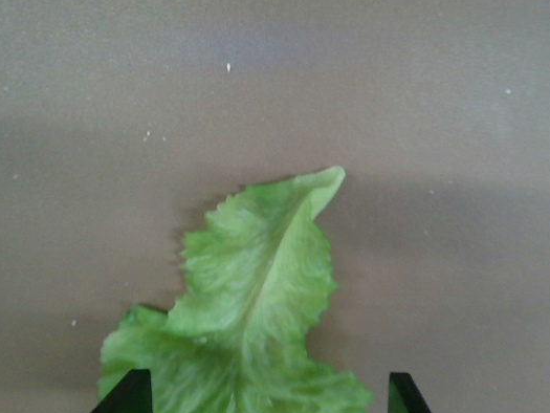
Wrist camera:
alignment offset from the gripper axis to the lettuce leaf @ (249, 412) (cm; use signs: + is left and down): [1.1, 1.7]
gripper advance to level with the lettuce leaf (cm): 0.6
